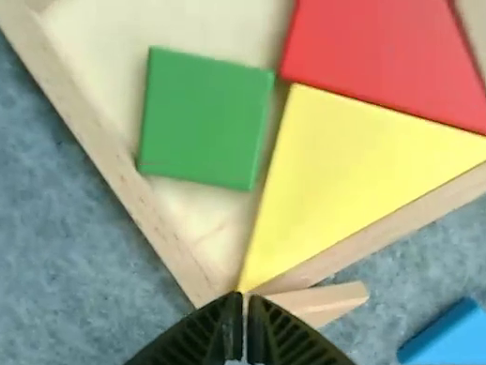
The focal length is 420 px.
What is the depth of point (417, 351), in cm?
15.0
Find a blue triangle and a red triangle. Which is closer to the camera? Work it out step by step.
Blue triangle: pixel (463, 337), depth ≈ 14.6 cm
Red triangle: pixel (398, 55), depth ≈ 11.9 cm
Depths: 11.9 < 14.6
Closer: red triangle
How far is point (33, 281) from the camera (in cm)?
14.3
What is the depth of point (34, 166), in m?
0.13
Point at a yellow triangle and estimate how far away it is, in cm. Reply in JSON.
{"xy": [352, 159], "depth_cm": 12.6}
